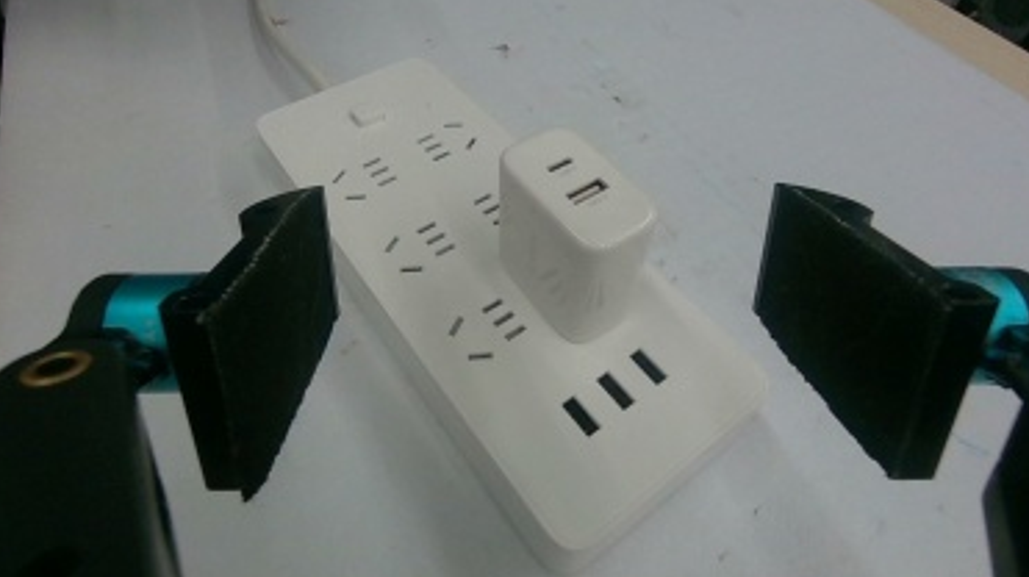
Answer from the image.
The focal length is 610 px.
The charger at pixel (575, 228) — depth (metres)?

Close to 0.160 m.

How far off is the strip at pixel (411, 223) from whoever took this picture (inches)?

8.8 in, roughly.

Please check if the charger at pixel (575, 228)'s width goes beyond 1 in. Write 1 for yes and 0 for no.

1

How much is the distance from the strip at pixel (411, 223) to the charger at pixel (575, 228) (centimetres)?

My estimate is 8.3 cm.

